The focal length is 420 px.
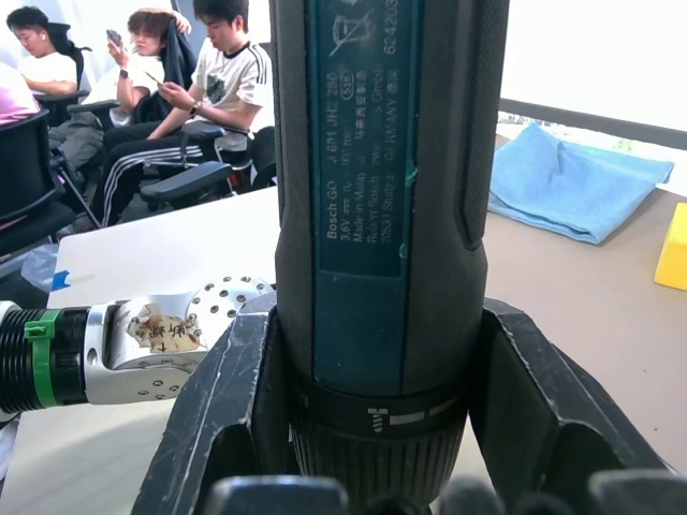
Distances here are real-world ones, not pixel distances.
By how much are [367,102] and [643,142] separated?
838mm

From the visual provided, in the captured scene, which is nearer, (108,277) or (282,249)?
(282,249)

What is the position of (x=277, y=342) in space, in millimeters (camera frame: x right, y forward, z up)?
(-11, 74, -16)

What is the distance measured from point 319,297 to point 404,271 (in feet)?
0.046

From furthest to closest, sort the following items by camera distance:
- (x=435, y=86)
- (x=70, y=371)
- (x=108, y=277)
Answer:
1. (x=108, y=277)
2. (x=70, y=371)
3. (x=435, y=86)

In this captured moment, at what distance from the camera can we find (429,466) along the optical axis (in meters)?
0.078

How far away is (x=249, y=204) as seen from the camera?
25.28 inches

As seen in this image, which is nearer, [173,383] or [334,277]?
[334,277]

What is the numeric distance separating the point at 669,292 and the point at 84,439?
515mm

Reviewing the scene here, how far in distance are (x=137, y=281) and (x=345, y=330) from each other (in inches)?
18.61

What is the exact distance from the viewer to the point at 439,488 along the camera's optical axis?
86 mm

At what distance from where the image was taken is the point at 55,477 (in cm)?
27.8

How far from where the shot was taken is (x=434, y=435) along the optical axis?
7.5 centimetres

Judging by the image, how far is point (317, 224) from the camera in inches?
2.46

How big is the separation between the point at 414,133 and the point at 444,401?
4.5 centimetres

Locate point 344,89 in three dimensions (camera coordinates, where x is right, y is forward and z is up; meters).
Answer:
(0.000, 0.057, 0.022)

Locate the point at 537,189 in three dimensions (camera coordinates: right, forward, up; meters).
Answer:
(0.257, 0.560, 0.083)

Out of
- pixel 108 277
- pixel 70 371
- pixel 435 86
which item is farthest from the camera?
pixel 108 277

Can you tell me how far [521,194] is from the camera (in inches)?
21.88

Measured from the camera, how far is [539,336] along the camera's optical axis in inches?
2.72

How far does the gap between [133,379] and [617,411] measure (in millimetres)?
234

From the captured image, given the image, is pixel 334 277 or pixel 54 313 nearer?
pixel 334 277

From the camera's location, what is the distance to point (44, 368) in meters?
0.216
